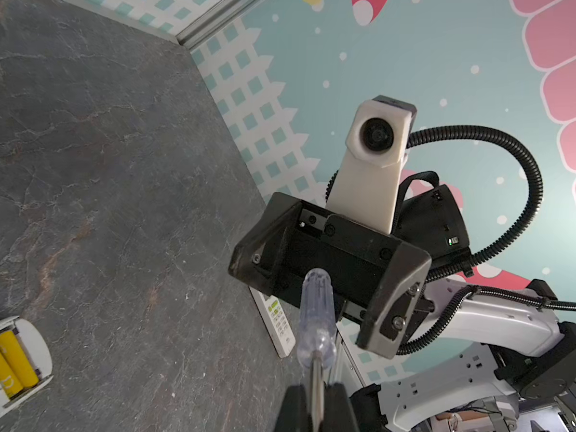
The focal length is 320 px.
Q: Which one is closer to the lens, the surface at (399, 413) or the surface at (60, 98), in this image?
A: surface at (60, 98)
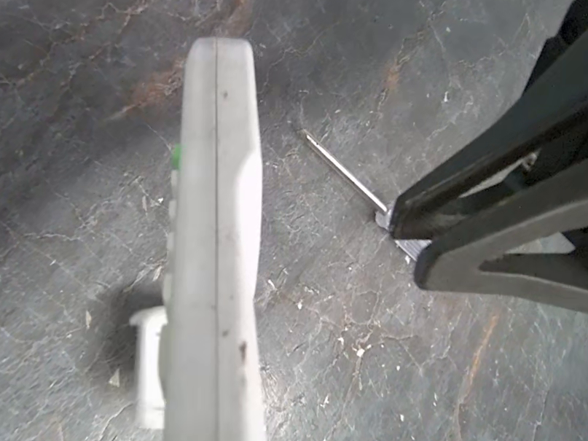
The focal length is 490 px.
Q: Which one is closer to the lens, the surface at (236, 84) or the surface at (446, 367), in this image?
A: surface at (236, 84)
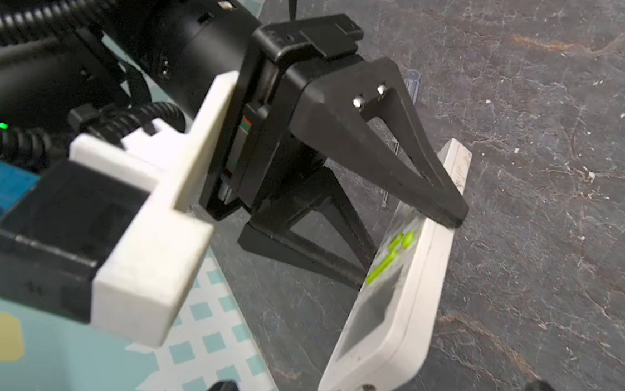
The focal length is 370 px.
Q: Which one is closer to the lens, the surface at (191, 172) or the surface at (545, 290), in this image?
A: surface at (191, 172)
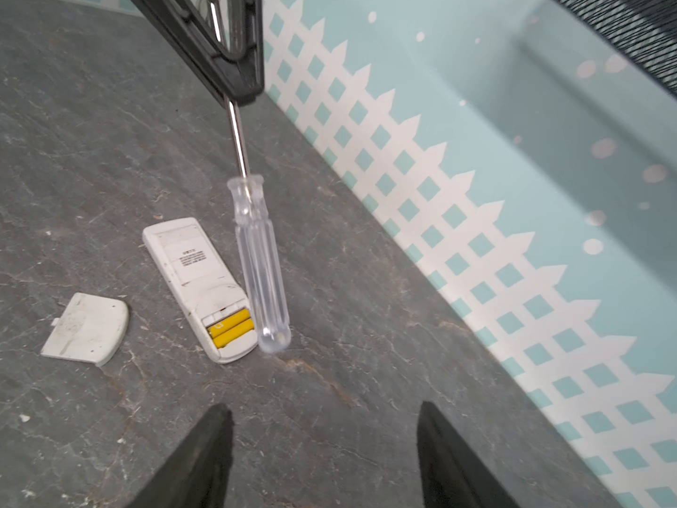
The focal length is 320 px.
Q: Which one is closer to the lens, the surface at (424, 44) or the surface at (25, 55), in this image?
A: surface at (25, 55)
